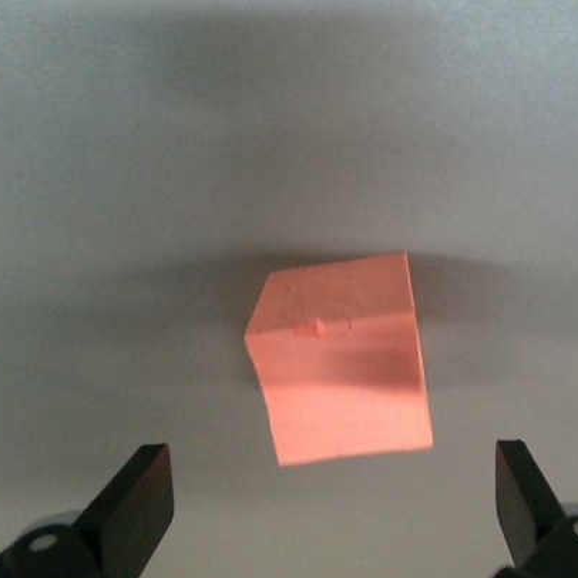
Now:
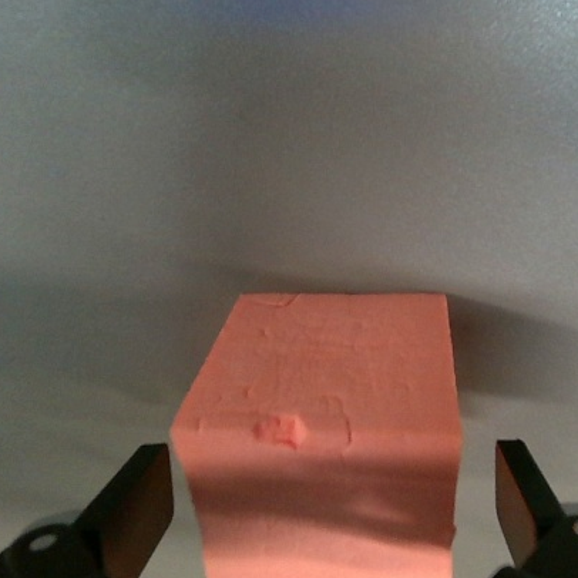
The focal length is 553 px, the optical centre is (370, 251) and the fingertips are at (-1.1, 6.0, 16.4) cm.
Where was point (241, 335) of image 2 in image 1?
[276, 290]
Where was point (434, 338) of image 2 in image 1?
[398, 274]
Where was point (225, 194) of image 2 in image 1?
[254, 200]
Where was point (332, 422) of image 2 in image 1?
[339, 319]
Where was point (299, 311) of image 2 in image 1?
[311, 273]
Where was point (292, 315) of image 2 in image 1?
[307, 276]
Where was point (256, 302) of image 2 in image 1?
[282, 274]
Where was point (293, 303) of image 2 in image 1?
[307, 271]
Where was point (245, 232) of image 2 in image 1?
[269, 226]
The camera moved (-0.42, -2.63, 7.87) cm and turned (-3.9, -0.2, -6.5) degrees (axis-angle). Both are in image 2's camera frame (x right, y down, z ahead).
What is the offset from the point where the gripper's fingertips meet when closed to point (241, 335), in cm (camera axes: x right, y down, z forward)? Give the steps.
Same point in image 1: (276, 290)
Lens distortion: small
With the camera's turn undone = (276, 290) rotated by (3.9, 0.2, 6.5) degrees = (276, 242)
Parallax in y = 242 − 335 = -93 px
Pixels from centre = 242 − 251 = -9 px
Depth = (focal length × move down − pixels from centre × move ahead) / parallax = (553 × (-2.63) − (-9) × 7.87) / (-93) = (-1454.39 − (-70.83)) / (-93) = -1383.56 / (-93) = 14.9 cm
Right of the camera = (x − centre x) × depth / focal length = (241 − 370) × 14.9 / 553 = -3.5 cm
Down from the camera = (y − centre y) × depth / focal length = (335 − 251) × 14.9 / 553 = 2.3 cm
From the fingertips = (right, down, depth) − fingertips = (-3.5, 2.3, 14.9) − (-1.1, 6.0, 16.4) = (-2.4, -3.7, -1.5) cm
If I closed now, would that point be between the fingertips? no
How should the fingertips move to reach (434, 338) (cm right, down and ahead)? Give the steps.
Same point in image 1: (398, 274)
Lens distortion: small
With the camera's turn undone = (398, 274) rotated by (3.9, 0.2, 6.5) degrees = (399, 240)
Parallax in y = 240 − 338 = -98 px
Pixels from centre = 240 − 251 = -11 px
Depth = (focal length × move down − pixels from centre × move ahead) / parallax = (553 × (-2.63) − (-11) × 7.87) / (-98) = (-1454.39 − (-86.57)) / (-98) = -1367.82 / (-98) = 14.0 cm
Right of the camera = (x − centre x) × depth / focal length = (434 − 370) × 14.0 / 553 = 1.6 cm
Down from the camera = (y − centre y) × depth / focal length = (338 − 251) × 14.0 / 553 = 2.2 cm
From the fingertips = (right, down, depth) − fingertips = (1.6, 2.2, 14.0) − (-1.1, 6.0, 16.4) = (2.7, -3.8, -2.4) cm
If I closed now, would that point be between the fingertips? no
